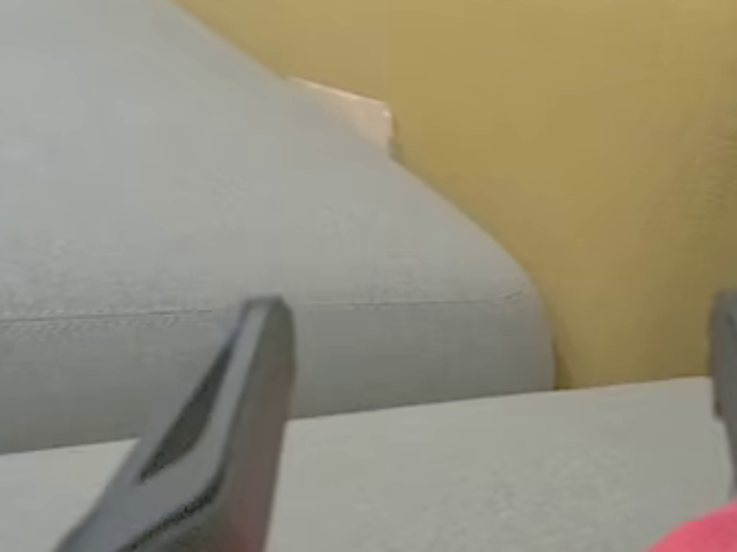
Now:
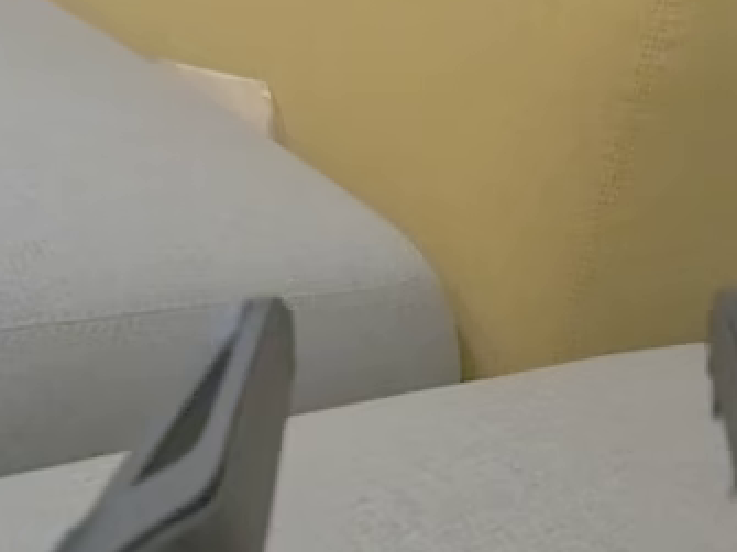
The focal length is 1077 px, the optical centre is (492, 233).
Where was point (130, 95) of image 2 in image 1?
[264, 109]
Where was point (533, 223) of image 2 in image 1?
[631, 249]
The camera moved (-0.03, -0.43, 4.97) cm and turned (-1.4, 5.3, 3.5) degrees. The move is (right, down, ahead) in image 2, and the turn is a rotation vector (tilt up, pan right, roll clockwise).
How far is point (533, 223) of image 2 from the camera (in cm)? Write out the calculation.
In image 1: (631, 249)
Lens distortion: small
Corrected for the turn = (631, 249) rotated by (1.4, -5.3, -3.5) degrees = (531, 217)
Parallax in y = 217 - 223 = -6 px, too small to triangulate
Depth ≈ 75.5 cm
